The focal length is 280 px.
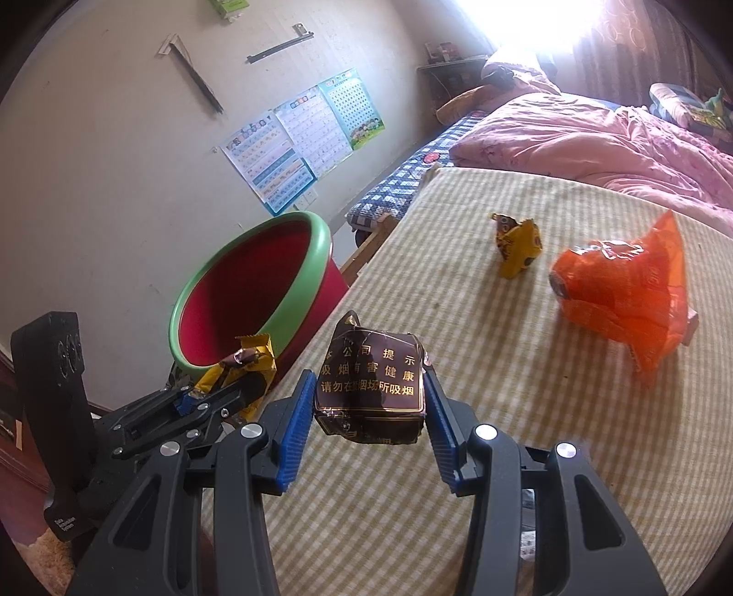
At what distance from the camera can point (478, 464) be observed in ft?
0.219

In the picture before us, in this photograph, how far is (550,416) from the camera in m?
0.147

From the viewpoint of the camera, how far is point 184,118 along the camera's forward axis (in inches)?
38.83

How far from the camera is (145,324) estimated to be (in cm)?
123.6

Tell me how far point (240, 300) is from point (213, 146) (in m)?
1.305

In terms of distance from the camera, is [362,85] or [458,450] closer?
[458,450]

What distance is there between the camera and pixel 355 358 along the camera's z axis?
11.6 centimetres

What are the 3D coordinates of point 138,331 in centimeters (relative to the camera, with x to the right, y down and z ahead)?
(-130.1, 12.4, 121.4)

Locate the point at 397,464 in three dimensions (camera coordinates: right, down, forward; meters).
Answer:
(0.021, 0.105, 0.172)

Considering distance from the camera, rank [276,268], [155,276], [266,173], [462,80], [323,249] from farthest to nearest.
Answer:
1. [462,80]
2. [266,173]
3. [155,276]
4. [276,268]
5. [323,249]

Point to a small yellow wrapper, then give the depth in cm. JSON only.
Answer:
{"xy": [517, 247], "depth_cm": 20.3}

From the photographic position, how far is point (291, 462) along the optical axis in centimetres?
7.5

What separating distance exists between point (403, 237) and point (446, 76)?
282.3cm

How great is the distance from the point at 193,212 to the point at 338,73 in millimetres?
1369

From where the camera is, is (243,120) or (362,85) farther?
(362,85)

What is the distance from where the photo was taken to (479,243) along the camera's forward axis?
254 mm

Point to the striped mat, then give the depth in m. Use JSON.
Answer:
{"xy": [412, 498], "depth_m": 0.153}

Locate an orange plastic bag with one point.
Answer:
[628,293]

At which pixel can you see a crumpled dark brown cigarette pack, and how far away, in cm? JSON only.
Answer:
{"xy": [371, 385], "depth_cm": 10.7}

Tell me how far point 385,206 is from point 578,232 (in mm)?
808

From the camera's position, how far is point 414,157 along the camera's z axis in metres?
1.141
